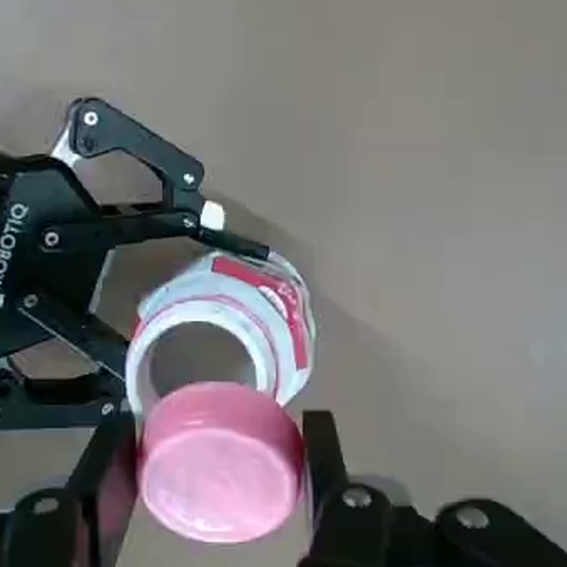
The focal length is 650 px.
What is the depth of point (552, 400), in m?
0.34
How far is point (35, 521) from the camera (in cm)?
10.2
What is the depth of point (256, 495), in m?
0.13
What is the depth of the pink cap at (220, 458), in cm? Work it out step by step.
True size ≈ 3.3 cm
Endpoints: (220, 383), (220, 542)
Size in the image = 542 − 383 = 159 px
Depth = focal length × true size / size in the image = 650 × 3.3 / 159 = 13.5 cm
